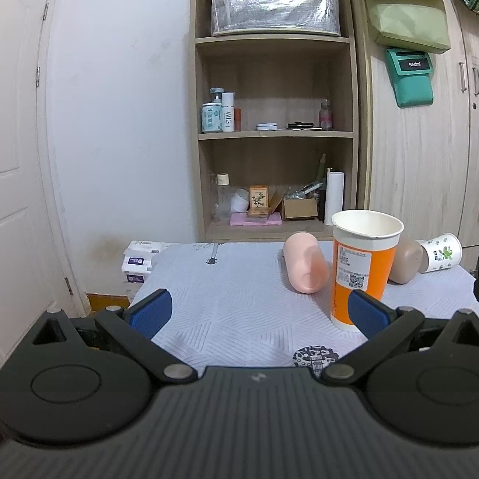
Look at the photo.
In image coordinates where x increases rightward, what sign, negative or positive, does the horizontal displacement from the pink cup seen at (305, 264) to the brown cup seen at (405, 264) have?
positive
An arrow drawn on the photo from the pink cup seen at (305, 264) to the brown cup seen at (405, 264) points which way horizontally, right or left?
right
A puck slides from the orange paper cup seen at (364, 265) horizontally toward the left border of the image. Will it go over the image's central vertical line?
yes
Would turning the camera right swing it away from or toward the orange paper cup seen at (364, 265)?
toward
